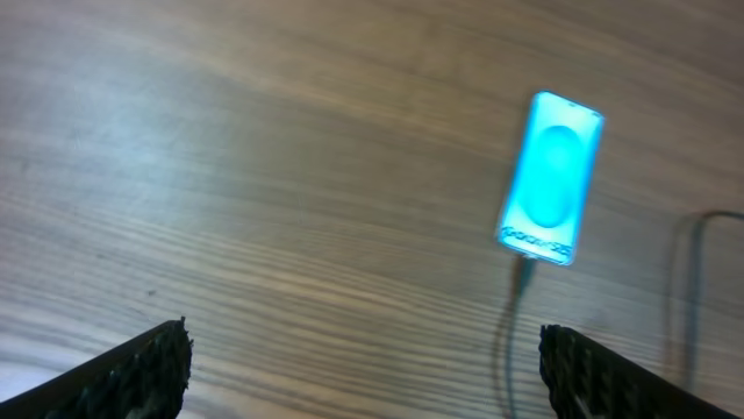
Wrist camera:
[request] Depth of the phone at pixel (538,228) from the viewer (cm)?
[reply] 33.2
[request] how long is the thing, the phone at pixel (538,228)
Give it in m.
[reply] 0.146
